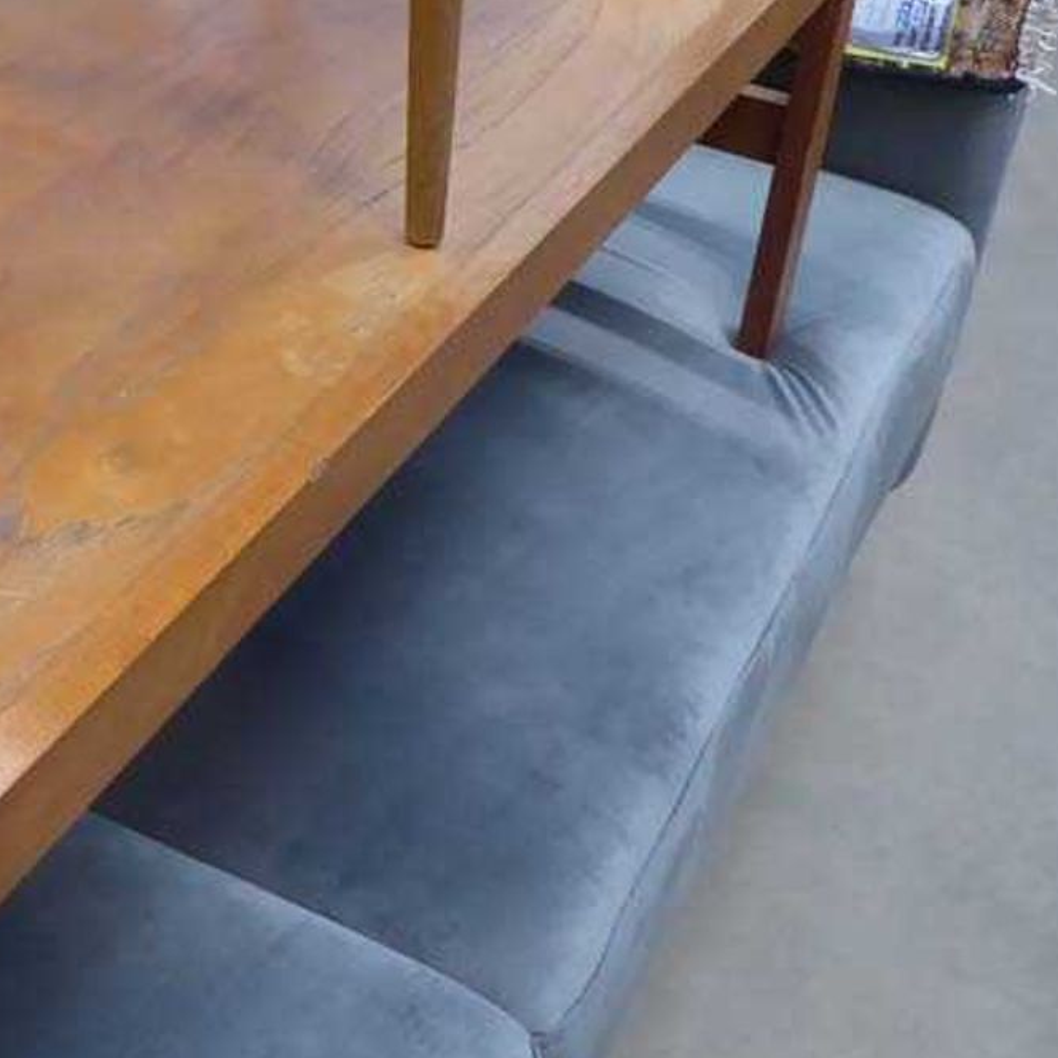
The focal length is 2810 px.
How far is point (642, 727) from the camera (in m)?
1.549
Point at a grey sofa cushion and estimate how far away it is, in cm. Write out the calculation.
Position in the image: (574, 612)
Endpoints: (335, 915), (896, 199)
Span in pixels = sqrt((896 - 335)^2 + (915 - 199)^2) = 910 px
Physical span: about 52.4 cm
Distance = focal length * physical span / span in pixels = 2810 * 52.4 / 910 = 161.8 cm
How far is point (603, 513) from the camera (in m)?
1.686
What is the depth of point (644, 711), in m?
1.558
